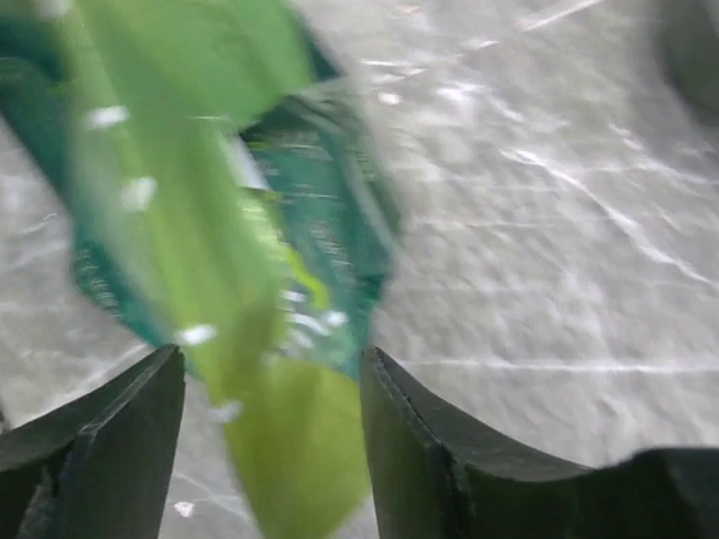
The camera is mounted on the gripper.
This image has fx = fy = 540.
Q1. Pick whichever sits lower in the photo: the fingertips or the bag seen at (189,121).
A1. the fingertips

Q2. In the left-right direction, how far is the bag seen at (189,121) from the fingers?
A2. 0.7 in left

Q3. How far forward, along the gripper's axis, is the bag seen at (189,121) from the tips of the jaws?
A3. 1.1 in

